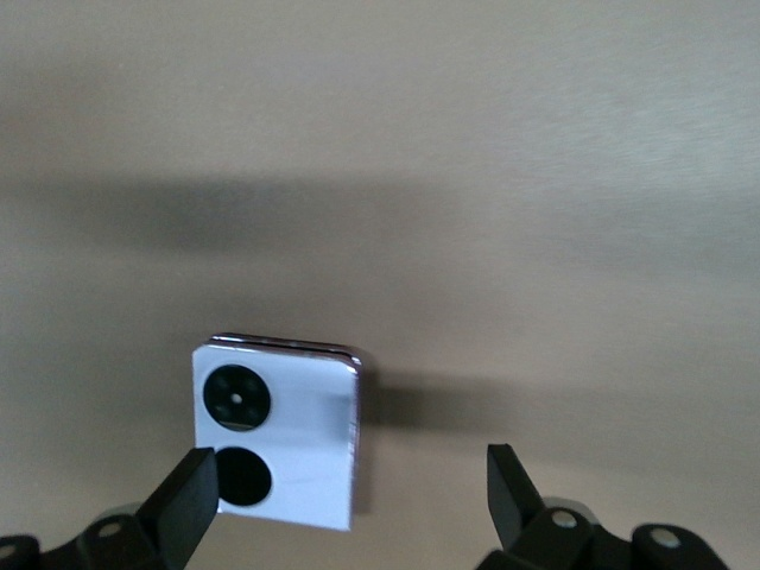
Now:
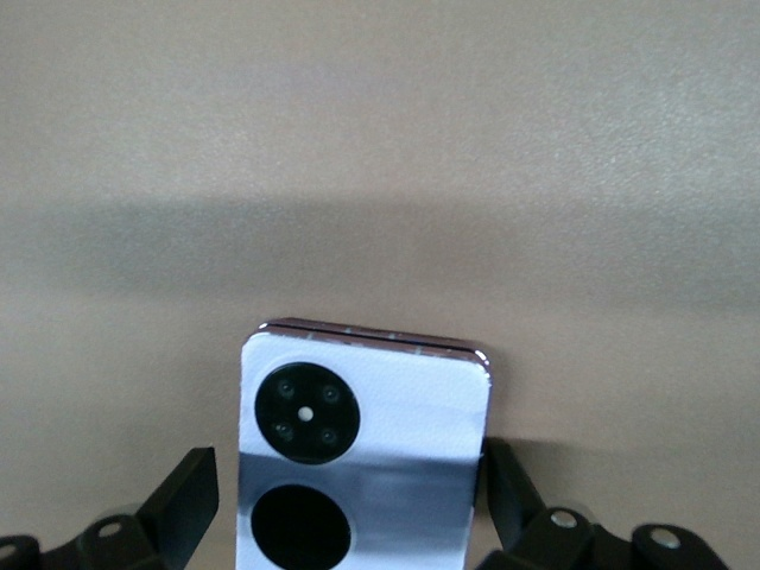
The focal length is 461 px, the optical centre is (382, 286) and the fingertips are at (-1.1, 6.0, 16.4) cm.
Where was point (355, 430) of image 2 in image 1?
[268, 408]
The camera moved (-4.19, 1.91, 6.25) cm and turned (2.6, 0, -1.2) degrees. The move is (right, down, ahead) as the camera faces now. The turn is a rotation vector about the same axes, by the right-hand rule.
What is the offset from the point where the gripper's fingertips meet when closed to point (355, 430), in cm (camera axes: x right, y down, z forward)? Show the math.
Match in image 1: (268, 408)
Lens distortion: small
Without the rotation = (268, 408) rotated by (-2.6, 0, 1.2) degrees = (264, 428)
Parallax in x = 264 − 355 = -91 px
Pixels from centre = 264 − 382 = -118 px
Depth = (focal length × move right − pixels from centre × move ahead) / parallax = (461 × (-4.19) − (-118) × 6.25) / (-91) = (-1931.59 − (-737.5)) / (-91) = -1194.09 / (-91) = 13.1 cm
Right of the camera = (x − centre x) × depth / focal length = (355 − 382) × 13.1 / 461 = -0.8 cm
Down from the camera = (y − centre y) × depth / focal length = (430 − 286) × 13.1 / 461 = 4.1 cm
Offset = (right, down, depth) − fingertips = (-0.8, 4.1, 13.1) − (-1.1, 6.0, 16.4) = (0.3, -1.9, -3.3) cm
Would closing now pinch that exact spot? no
